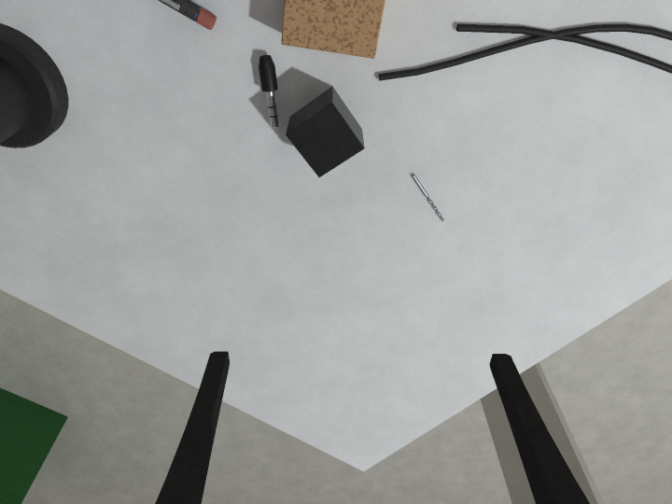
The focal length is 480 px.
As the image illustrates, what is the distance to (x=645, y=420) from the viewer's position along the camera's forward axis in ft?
5.562

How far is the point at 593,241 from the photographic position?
1.491ft

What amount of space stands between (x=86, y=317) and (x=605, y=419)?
177.5cm

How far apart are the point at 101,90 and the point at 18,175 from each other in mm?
118

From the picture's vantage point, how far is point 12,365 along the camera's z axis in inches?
60.09

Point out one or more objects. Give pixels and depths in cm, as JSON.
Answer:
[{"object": "cube", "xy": [325, 133], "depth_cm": 35.0}, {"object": "plug", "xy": [269, 86], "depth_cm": 36.0}]

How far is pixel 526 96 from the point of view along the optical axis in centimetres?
37.7

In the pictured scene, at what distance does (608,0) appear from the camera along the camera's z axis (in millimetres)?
339

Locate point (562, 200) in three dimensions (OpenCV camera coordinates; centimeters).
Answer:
(20.3, -4.6, 42.9)

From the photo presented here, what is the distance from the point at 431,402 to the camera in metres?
0.589

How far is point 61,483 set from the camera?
1.917 m

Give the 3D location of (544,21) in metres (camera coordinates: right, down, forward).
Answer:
(0.151, -0.166, 0.346)

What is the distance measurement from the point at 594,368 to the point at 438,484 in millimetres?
802

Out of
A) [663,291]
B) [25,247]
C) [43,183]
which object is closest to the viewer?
[43,183]

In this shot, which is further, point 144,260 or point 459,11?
point 144,260

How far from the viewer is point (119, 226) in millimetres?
444

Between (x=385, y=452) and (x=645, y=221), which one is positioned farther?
(x=385, y=452)

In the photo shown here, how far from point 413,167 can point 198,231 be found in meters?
0.205
